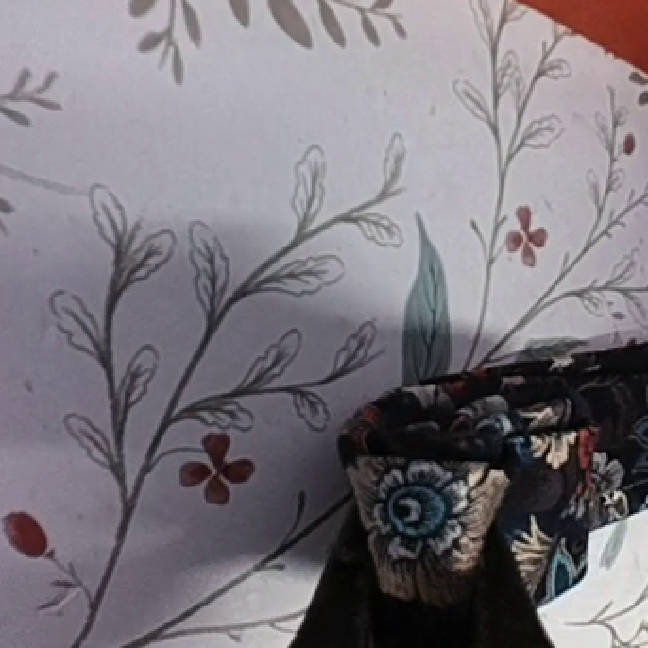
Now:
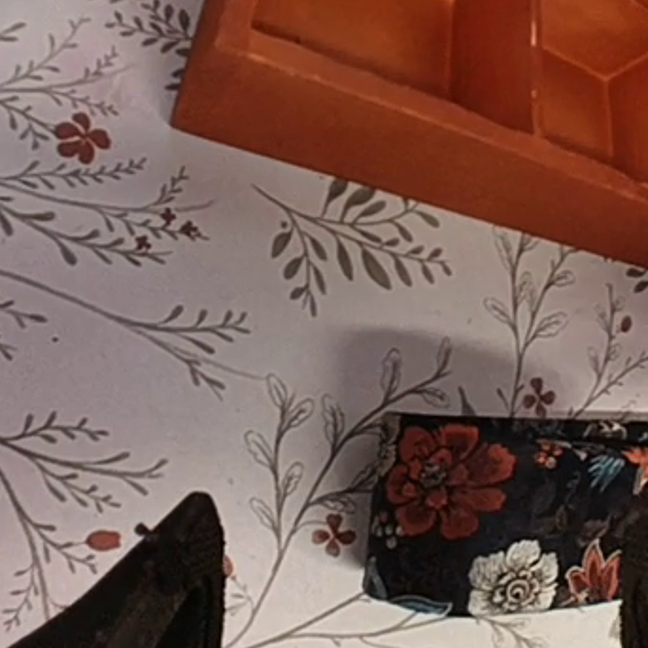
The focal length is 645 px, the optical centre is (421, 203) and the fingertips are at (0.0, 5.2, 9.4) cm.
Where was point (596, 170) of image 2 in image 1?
out of view
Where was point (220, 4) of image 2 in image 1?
out of view
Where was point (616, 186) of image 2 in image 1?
out of view
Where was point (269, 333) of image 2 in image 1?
[96, 110]
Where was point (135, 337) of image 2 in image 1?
out of view
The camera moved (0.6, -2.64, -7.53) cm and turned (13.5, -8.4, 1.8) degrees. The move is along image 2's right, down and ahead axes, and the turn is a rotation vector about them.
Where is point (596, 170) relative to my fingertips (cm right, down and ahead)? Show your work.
Same point in image 1: out of view, so can't triangulate
Depth by eye ≈ 18.7 cm
Right of the camera = (x − centre x) × depth ÷ focal length = (596 − 421) × 18.7 ÷ 645 = 5.1 cm
Down from the camera = (y − centre y) × depth ÷ focal length = (170 − 203) × 18.7 ÷ 645 = -1.0 cm
From the fingertips = (right, down, depth) − fingertips = (5.1, -1.0, 18.7) − (0.0, 5.2, 9.4) = (5.1, -6.2, 9.3) cm
Would closing now pinch that exact spot? no
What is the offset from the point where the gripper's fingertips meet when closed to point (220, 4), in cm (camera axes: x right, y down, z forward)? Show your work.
Same point in image 1: out of view, so can't triangulate
Depth by eye ≈ 14.7 cm
Right of the camera ≈ -4.9 cm
Down from the camera ≈ -4.8 cm
From the fingertips = (right, down, depth) − fingertips = (-4.9, -4.8, 14.7) − (0.0, 5.2, 9.4) = (-4.9, -10.0, 5.3) cm
Would closing now pinch that exact spot? no
